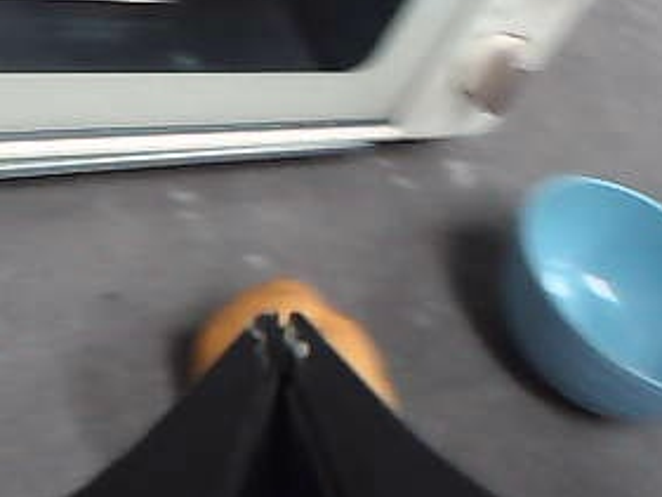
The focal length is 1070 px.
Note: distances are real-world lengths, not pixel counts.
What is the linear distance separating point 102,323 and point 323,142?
0.479ft

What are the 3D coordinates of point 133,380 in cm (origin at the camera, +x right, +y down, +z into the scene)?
(-7.5, 5.0, 41.0)

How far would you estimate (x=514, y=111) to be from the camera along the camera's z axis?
2.124 ft

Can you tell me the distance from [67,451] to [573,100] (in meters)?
0.43

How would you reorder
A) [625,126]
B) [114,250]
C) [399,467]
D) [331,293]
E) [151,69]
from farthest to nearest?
[625,126]
[331,293]
[114,250]
[151,69]
[399,467]

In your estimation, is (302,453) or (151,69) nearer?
(302,453)

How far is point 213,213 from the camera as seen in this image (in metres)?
0.49

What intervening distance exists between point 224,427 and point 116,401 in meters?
0.31

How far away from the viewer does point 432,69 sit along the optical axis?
495 millimetres

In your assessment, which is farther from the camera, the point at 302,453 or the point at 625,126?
the point at 625,126

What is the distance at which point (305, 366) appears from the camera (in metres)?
0.11

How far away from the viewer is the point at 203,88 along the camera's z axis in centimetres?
44.0

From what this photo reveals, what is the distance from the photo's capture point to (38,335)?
0.41 m

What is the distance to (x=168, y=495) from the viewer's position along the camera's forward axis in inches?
3.49

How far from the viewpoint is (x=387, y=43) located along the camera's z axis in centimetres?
46.8

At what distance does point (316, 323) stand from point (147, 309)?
82 millimetres

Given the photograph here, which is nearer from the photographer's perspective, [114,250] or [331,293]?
[114,250]

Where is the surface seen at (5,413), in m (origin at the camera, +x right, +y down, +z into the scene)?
(-0.114, 0.058, 0.379)

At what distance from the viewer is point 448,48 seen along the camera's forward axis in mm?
485

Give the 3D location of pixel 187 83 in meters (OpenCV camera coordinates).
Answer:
(-0.059, -0.068, 0.433)

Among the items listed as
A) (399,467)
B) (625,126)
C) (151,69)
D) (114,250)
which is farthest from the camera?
(625,126)

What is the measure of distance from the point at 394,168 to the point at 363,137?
2.01 inches

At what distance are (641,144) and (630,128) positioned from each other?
15mm
